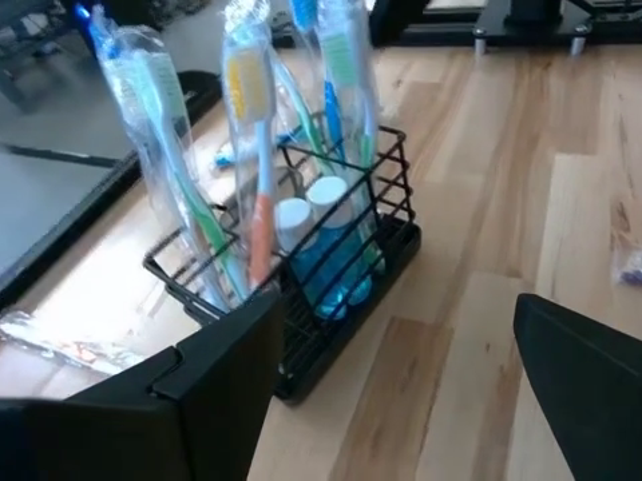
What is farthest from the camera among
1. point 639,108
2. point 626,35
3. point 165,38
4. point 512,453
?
point 165,38

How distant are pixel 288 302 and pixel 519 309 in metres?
0.155

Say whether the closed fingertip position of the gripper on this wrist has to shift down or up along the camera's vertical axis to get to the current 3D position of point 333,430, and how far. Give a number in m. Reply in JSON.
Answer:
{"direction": "down", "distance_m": 0.090}

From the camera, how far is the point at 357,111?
211 mm

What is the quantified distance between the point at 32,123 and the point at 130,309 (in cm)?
290.8

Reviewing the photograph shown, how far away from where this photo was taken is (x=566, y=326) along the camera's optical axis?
80 mm

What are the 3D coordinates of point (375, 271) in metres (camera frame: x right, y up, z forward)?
(0.038, -0.022, 0.295)

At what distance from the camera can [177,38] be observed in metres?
3.166

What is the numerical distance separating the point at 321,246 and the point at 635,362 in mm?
187

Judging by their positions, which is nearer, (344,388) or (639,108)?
(344,388)

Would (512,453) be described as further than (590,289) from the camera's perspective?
No

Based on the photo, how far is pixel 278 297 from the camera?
0.105 m

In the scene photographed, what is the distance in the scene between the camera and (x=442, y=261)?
0.311 m

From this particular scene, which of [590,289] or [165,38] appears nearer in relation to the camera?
[590,289]

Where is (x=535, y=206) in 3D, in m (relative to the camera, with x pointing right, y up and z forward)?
(0.167, 0.027, 0.322)

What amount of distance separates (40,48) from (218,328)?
147.78 inches

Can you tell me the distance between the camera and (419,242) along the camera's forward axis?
1.045 ft

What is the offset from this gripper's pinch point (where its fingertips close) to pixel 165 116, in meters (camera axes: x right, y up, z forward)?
(-0.091, 0.076, 0.097)

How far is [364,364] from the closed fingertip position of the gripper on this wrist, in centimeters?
17.4

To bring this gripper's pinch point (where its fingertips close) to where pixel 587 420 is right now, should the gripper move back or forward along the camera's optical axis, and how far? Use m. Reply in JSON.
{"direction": "back", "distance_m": 0.035}

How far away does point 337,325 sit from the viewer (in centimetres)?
27.9

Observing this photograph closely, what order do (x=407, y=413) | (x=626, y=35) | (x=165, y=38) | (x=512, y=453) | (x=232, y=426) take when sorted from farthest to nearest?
1. (x=165, y=38)
2. (x=626, y=35)
3. (x=407, y=413)
4. (x=512, y=453)
5. (x=232, y=426)

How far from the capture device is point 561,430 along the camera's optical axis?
0.082 metres

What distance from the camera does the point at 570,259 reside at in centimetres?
28.2

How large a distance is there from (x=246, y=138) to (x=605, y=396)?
151 mm

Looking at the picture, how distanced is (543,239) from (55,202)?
2.222 metres

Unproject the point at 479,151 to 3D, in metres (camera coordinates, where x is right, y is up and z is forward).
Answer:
(0.144, 0.081, 0.381)
